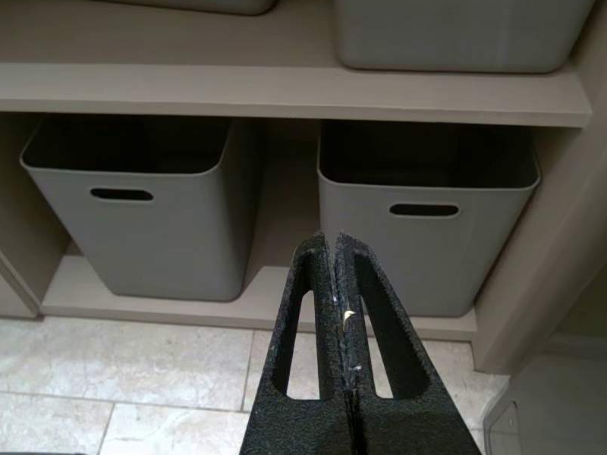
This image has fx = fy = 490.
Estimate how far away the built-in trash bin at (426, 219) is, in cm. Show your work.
True size: about 23.0 cm
Edges: (320, 216), (514, 222)
Apparent size = sqrt((514 - 320)^2 + (222 - 216)^2) = 194 px
Depth = focal length * true size / apparent size = 490 * 23.0 / 194 = 58.1 cm
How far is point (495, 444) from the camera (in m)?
0.652
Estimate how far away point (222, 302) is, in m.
0.810
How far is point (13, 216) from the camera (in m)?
0.732
